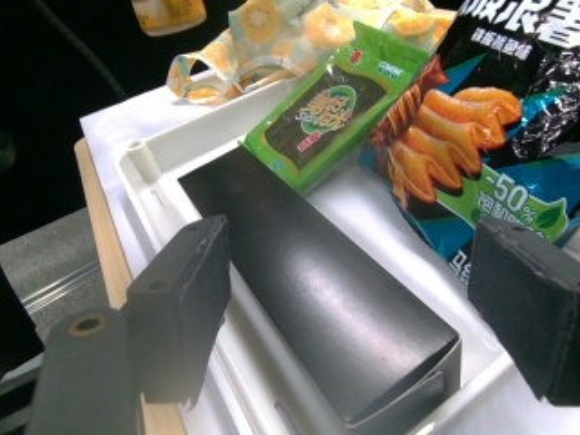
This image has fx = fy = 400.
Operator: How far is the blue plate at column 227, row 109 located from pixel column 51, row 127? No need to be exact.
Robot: I don't see a blue plate.
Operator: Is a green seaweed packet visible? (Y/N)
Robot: Y
